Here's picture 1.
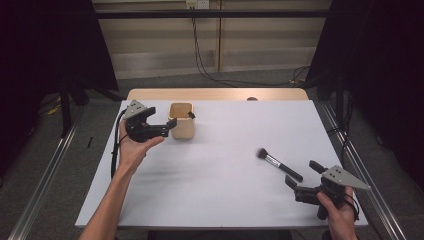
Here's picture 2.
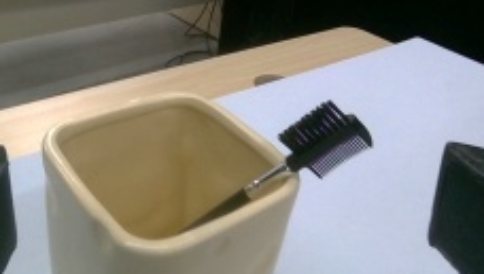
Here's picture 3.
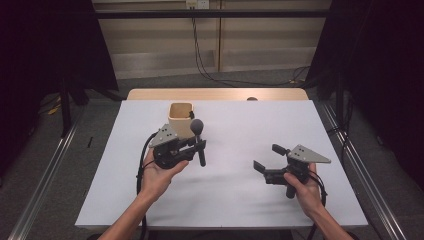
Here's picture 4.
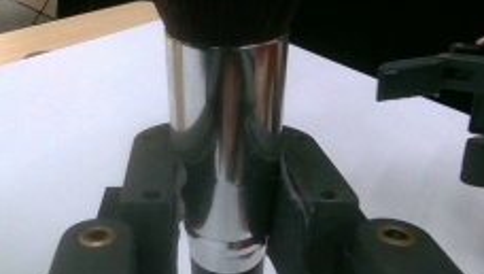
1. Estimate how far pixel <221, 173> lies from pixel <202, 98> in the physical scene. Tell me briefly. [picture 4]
Straight-line distance, pixel <202, 98> to pixel <221, 173>: 15 mm.
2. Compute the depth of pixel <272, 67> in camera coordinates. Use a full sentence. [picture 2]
The camera is separated from pixel <272, 67> by 552 mm.
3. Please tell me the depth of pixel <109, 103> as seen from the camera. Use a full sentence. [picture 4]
Seen from the camera, pixel <109, 103> lies at a depth of 392 mm.
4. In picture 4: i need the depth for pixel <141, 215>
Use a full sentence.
The distance between the lens and pixel <141, 215> is 73 mm.
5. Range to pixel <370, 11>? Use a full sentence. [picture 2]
The camera sees pixel <370, 11> at a depth of 1287 mm.
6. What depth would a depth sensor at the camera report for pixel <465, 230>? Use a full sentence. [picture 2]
The image puts pixel <465, 230> at a depth of 91 mm.
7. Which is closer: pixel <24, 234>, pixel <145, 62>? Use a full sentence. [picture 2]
For pixel <24, 234> versus pixel <145, 62>, closer to the camera is pixel <24, 234>.
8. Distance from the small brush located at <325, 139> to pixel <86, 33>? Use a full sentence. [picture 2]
The actual distance between pixel <86, 33> and the small brush located at <325, 139> is close to 1645 mm.
